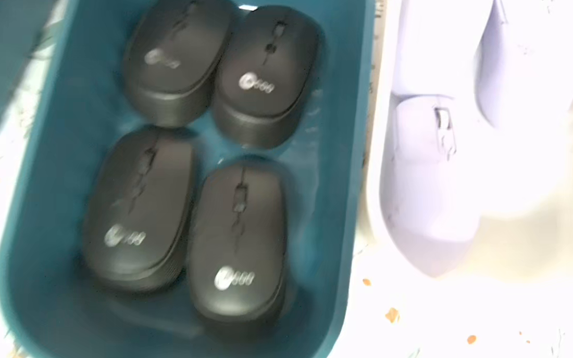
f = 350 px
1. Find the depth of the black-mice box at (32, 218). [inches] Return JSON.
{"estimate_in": 6.9}
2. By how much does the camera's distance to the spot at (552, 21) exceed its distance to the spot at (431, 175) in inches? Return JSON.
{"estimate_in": 1.7}
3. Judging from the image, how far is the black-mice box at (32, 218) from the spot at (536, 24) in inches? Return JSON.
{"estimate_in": 13.2}
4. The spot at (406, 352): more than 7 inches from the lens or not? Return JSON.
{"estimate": true}
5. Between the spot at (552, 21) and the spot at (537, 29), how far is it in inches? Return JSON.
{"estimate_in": 0.5}
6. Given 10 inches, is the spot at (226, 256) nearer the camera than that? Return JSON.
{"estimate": true}
